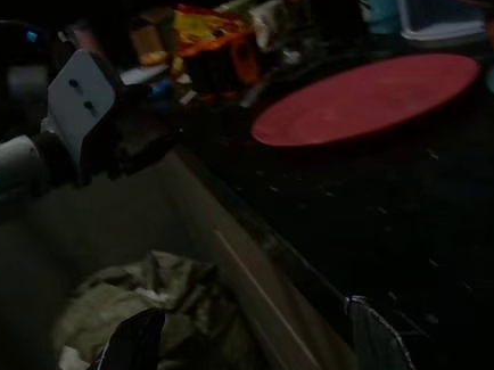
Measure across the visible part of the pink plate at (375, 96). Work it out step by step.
Physical span ≈ 21.5 cm
Edges: (254, 137), (476, 63)
Span in the image = √((476 − 254)² + (137 − 63)²) = 234 px
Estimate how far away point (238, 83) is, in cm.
73.3
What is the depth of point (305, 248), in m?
0.307
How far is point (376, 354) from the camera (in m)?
0.094
